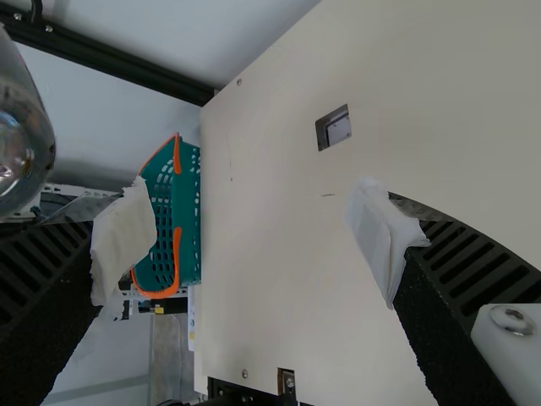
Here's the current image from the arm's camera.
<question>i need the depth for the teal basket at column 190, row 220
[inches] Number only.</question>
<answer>28.9</answer>
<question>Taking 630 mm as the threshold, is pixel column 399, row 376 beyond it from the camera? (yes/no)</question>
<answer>No.</answer>
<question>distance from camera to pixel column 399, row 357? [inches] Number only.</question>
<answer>14.6</answer>
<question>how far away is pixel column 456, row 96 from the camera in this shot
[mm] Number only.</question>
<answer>357</answer>
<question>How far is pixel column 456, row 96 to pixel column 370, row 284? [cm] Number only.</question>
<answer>23.7</answer>
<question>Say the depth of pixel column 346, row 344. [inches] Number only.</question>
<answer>16.8</answer>
